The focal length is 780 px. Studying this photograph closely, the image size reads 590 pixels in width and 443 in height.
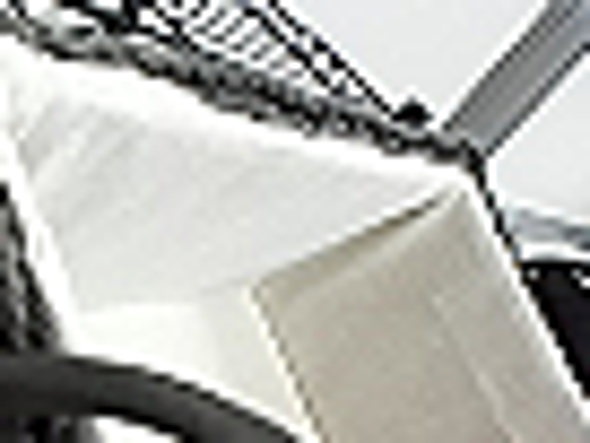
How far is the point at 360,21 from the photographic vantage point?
1.32 meters

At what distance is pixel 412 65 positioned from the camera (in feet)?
5.04

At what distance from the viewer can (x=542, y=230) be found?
3415 millimetres

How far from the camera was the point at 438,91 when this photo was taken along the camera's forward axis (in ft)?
5.57

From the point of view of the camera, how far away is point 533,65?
2018mm

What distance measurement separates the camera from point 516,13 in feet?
5.46

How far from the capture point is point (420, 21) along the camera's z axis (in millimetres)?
1437

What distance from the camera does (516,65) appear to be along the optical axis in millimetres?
1972
